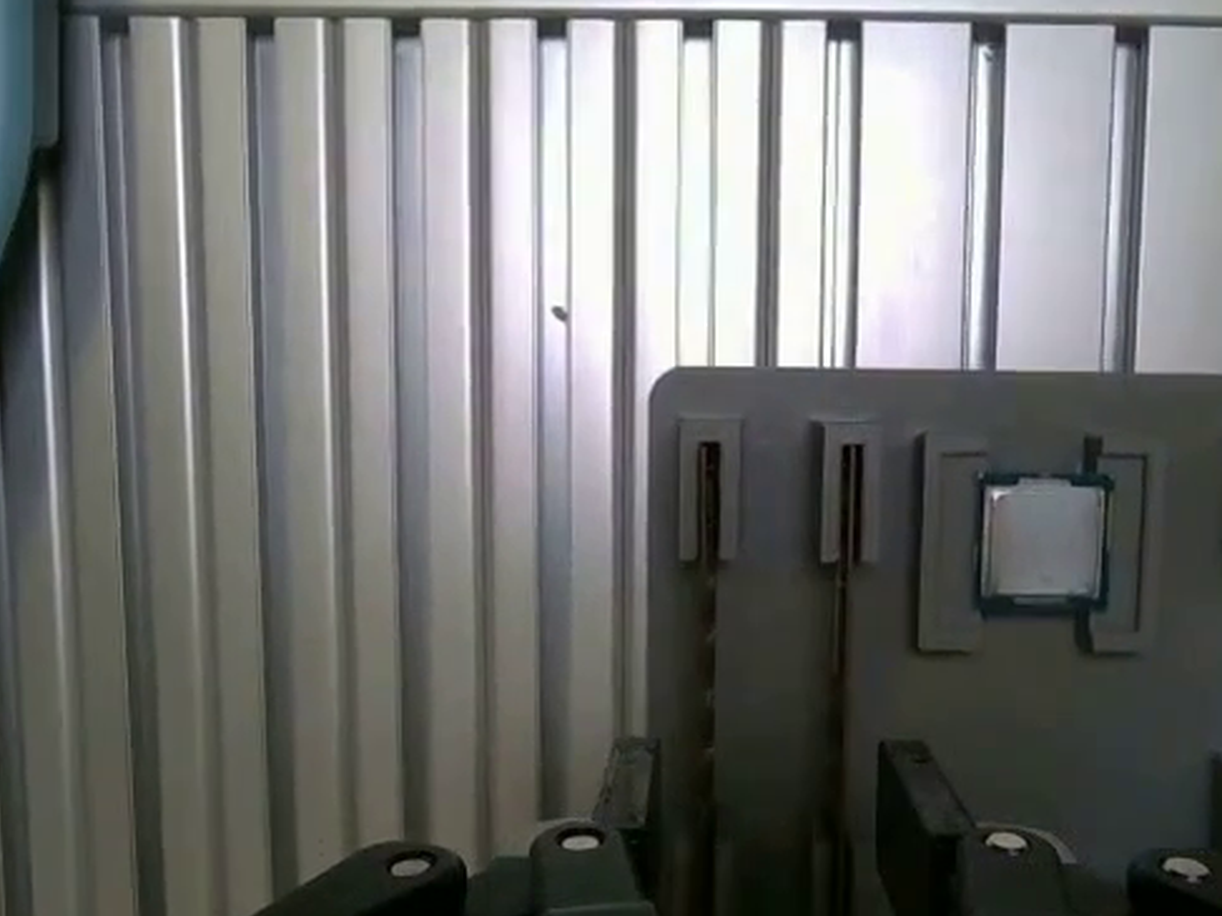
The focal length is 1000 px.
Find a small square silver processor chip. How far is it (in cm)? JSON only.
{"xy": [1042, 523], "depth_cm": 26.1}
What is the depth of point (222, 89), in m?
0.27
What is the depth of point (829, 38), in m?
0.27
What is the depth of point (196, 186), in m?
0.27
